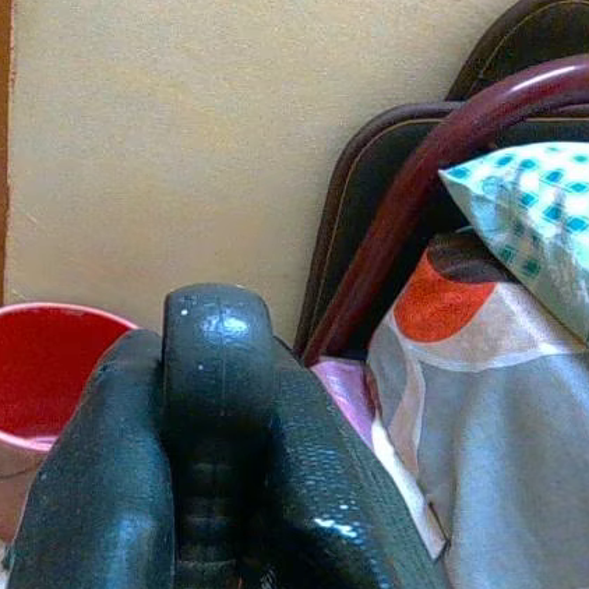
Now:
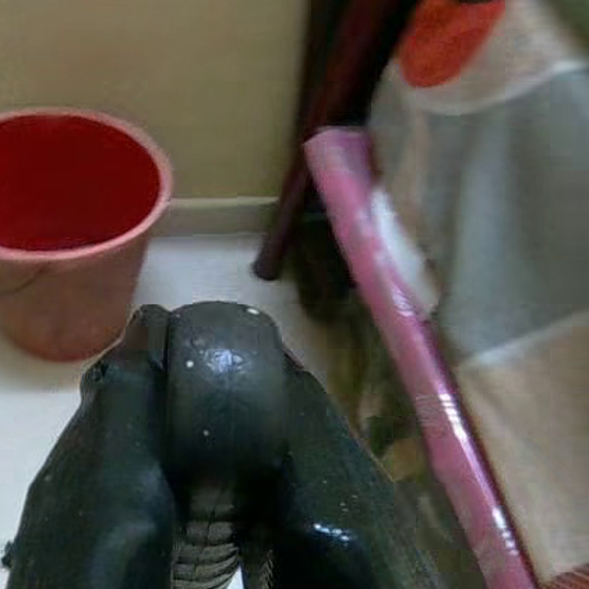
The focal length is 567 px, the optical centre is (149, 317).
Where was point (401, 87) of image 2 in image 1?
[397, 337]
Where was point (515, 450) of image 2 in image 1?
out of view
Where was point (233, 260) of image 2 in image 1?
hidden
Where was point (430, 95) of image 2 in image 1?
[425, 349]
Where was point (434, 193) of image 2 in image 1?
[433, 438]
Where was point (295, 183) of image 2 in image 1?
hidden
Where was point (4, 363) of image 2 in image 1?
out of view
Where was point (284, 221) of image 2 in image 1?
hidden
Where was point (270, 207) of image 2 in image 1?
hidden
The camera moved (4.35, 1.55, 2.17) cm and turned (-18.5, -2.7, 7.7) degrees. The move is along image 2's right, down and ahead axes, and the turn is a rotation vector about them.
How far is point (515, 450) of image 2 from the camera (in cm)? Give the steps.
Match in image 1: out of view, so can't triangulate
Depth ~ 44.8 cm
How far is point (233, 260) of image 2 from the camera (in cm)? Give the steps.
Match in image 1: hidden, so can't triangulate
Depth ~ 98.9 cm
